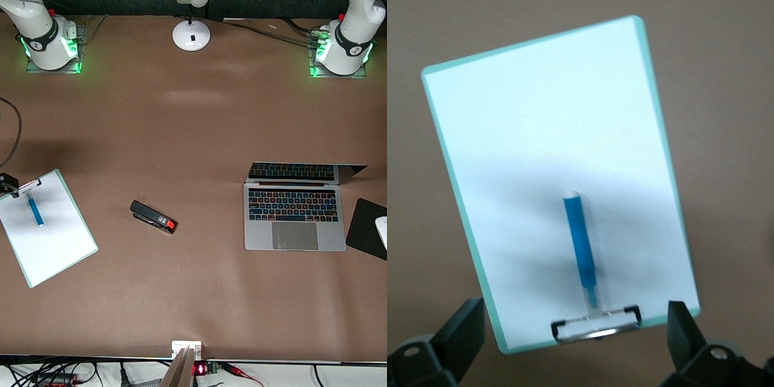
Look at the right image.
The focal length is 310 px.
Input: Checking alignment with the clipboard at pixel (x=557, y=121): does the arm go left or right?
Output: Left.
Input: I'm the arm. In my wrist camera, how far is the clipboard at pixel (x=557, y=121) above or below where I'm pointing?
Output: 0.115 meters up.
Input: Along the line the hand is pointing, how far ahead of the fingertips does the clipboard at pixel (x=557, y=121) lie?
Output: 0.159 meters.
